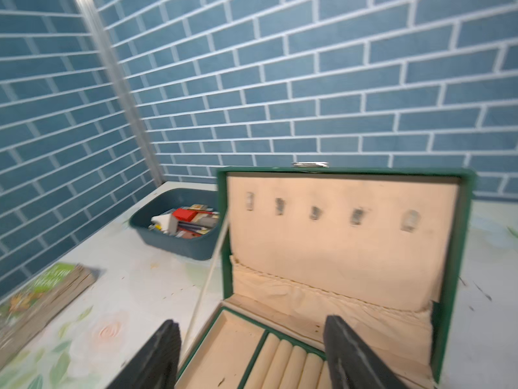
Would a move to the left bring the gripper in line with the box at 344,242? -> No
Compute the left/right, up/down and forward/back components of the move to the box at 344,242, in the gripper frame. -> 0.103 m to the right, 0.053 m down, 0.130 m forward
